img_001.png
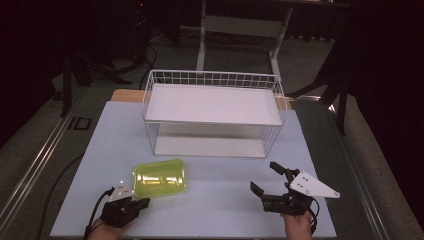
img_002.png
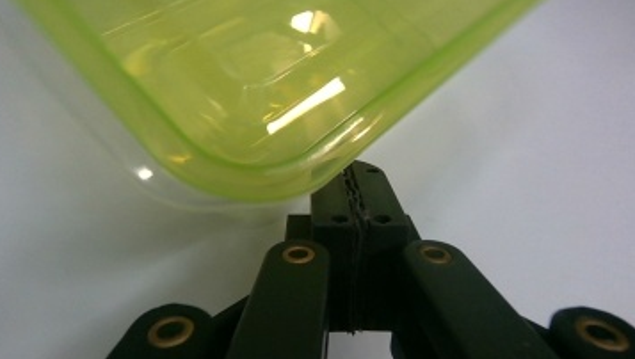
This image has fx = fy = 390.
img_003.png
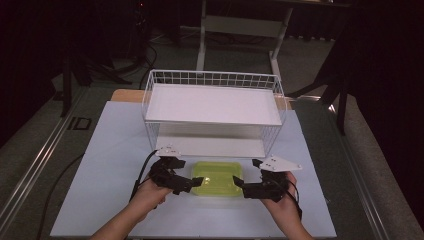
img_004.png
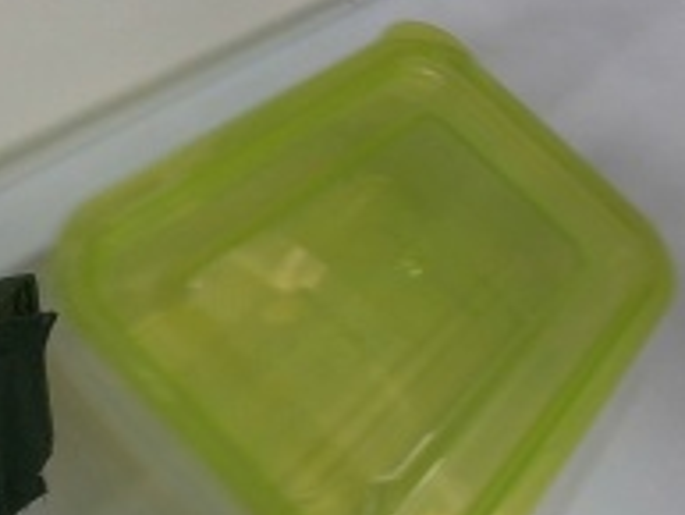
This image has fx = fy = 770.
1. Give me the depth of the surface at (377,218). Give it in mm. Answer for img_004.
Maybe 256 mm.
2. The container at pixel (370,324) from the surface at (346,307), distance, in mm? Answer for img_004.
The distance is about 9 mm.
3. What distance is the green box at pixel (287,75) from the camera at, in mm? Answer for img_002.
155 mm, roughly.
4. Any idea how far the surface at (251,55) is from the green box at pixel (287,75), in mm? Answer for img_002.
16 mm or so.
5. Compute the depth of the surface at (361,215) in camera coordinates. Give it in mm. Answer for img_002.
80 mm from the camera.
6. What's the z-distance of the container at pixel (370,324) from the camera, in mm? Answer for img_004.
233 mm, roughly.
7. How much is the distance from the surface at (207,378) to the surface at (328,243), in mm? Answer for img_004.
It's about 63 mm.
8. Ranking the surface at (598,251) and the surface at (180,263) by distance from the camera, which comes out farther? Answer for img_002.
My answer is the surface at (598,251).
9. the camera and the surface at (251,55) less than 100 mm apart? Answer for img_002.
No
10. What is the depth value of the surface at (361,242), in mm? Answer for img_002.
Approximately 77 mm.
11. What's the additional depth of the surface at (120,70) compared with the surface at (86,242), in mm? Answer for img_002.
by 23 mm
